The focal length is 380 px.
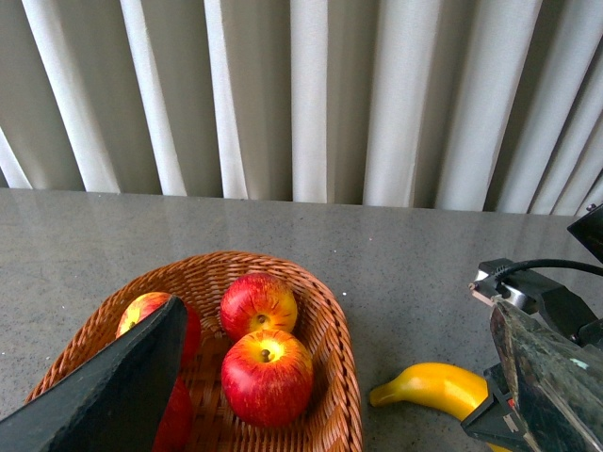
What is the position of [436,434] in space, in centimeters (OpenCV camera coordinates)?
(11.8, 17.6, 32.3)

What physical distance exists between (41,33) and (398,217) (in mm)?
628

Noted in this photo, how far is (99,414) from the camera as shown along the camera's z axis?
0.07 metres

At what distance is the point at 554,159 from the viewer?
604 millimetres

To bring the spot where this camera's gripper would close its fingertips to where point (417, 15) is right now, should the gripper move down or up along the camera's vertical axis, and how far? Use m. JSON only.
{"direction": "up", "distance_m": 0.311}

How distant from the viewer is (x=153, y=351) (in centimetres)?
8.1

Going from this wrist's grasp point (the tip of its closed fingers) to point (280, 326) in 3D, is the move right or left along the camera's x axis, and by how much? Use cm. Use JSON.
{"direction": "left", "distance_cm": 2.8}

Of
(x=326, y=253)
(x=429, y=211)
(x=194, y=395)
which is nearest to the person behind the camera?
(x=194, y=395)

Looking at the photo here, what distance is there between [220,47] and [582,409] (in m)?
0.59

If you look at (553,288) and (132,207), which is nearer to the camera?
(553,288)

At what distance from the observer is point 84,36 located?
587 millimetres

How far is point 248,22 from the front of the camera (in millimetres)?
546

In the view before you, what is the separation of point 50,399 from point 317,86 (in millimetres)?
569

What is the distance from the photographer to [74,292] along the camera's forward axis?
48.5 centimetres

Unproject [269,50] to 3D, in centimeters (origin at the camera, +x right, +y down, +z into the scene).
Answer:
(-4.9, -28.4, 58.6)

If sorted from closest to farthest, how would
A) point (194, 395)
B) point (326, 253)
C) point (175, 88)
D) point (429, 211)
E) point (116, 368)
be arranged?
point (116, 368), point (194, 395), point (326, 253), point (175, 88), point (429, 211)

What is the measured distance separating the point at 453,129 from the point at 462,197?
12.0 cm

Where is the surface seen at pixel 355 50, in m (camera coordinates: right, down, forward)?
(0.085, -0.281, 0.580)

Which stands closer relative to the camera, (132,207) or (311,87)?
(311,87)

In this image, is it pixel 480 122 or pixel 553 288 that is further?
pixel 480 122

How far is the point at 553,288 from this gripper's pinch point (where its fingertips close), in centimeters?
19.5

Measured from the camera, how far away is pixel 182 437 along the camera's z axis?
273 mm

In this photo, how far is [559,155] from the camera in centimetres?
59.6

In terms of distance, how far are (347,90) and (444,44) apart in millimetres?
154

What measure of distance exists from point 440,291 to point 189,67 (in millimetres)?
516

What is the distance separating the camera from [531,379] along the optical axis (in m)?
0.08

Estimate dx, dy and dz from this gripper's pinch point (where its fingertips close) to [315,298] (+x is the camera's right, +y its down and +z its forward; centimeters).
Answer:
(0.5, 4.5, 26.9)
